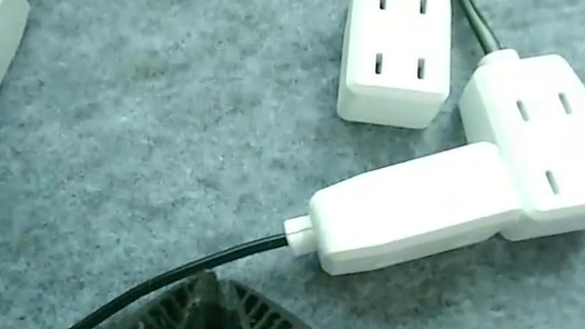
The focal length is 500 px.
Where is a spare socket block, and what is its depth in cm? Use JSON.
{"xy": [396, 28], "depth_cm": 14.6}
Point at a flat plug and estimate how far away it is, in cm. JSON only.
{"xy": [405, 209], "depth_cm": 12.3}
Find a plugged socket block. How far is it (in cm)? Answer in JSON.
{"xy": [545, 143], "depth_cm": 13.1}
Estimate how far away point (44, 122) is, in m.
0.164
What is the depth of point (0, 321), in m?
0.146
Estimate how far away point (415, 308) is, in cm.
14.1
